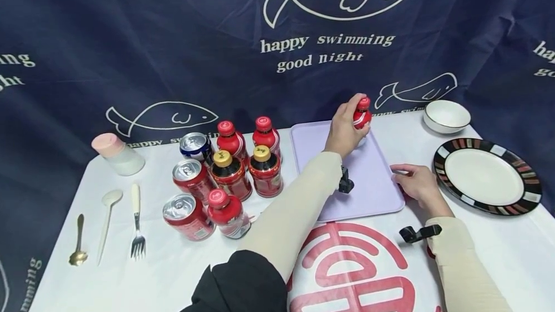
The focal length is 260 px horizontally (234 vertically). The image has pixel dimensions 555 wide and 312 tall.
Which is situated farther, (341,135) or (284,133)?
(284,133)

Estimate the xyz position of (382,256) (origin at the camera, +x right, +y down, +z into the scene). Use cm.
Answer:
(19.8, 20.8, 48.6)

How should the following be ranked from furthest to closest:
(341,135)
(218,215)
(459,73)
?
(459,73) > (341,135) > (218,215)

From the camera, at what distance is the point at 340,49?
49.2 centimetres

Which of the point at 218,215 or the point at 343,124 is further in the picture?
the point at 343,124

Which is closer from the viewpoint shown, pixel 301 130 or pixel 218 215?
pixel 218 215

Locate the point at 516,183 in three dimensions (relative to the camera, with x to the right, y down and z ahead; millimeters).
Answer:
(518, 68, 525)

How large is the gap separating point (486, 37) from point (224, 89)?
0.585 meters

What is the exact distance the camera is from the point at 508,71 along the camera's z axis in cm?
51.2

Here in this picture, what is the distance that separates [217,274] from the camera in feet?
0.982

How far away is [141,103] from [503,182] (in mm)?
790

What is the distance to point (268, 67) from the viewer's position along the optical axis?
0.501 m

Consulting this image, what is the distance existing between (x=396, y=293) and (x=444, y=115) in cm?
47.1

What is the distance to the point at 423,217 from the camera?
520 mm

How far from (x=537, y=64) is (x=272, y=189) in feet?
1.920

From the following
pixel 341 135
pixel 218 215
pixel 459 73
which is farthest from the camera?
pixel 459 73

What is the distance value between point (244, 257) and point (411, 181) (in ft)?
1.177

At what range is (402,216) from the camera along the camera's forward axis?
1.737ft

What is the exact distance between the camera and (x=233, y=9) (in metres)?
0.399

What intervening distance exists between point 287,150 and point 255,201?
163mm

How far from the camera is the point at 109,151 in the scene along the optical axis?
22.86 inches

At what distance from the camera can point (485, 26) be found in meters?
0.499

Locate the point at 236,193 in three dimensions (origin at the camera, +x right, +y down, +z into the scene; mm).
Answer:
(-80, 82, 537)
